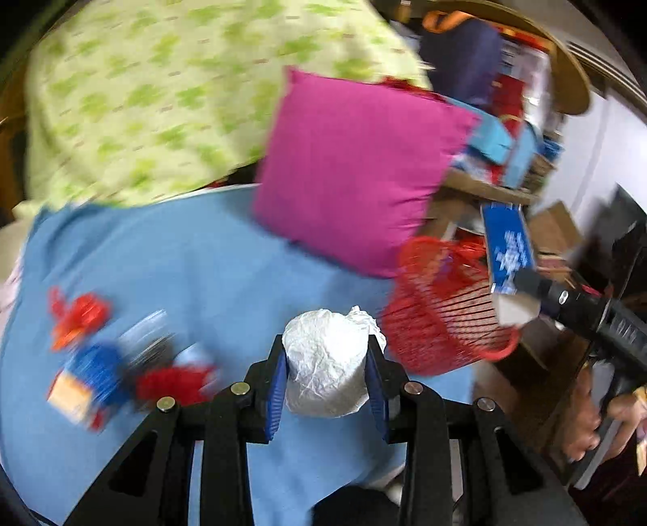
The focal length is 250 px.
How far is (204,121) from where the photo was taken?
2.244 ft

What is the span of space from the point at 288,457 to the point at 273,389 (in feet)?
0.734

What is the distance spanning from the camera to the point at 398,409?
0.226ft

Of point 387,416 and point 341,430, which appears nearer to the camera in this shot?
point 387,416

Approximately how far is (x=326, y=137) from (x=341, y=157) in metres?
0.049

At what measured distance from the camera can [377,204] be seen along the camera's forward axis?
0.383m

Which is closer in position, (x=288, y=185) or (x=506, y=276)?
(x=506, y=276)

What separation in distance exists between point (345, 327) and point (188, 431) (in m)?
0.078

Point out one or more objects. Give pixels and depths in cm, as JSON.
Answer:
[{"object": "plump magenta cushion", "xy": [355, 170], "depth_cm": 37.6}, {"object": "smooth blue sheet", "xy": [193, 251], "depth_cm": 44.2}]

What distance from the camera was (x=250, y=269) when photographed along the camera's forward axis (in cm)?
42.9

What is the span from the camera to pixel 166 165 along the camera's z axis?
639mm

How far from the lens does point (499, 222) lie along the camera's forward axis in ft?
0.514

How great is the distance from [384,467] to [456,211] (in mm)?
660

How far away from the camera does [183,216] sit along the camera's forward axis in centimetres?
53.5

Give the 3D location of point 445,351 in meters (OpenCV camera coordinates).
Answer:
(0.161, 0.097, 0.288)

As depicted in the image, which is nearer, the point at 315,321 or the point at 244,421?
the point at 244,421

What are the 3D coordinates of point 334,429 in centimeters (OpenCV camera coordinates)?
(1.4, 18.8, 26.6)

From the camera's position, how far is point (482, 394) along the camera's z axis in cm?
54.8
